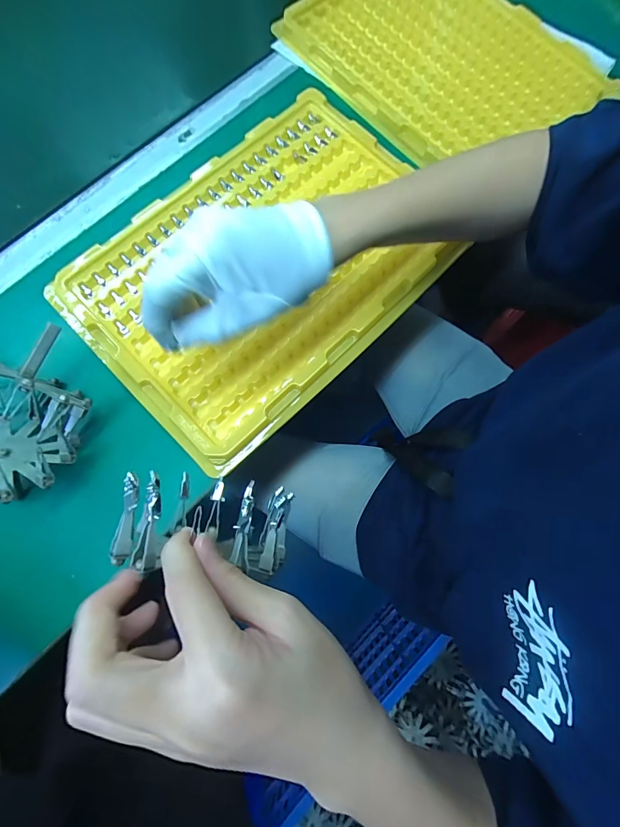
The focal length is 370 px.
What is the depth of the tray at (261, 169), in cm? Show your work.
Endpoints: (130, 393), (395, 155)
Real size: about 36.1 cm
Size in the image = sqrt((395 - 130)^2 + (393 - 155)^2) = 356 px
Distance from the camera = focal length * real size / size in the image = 370 * 36.1 / 356 = 37.5 cm
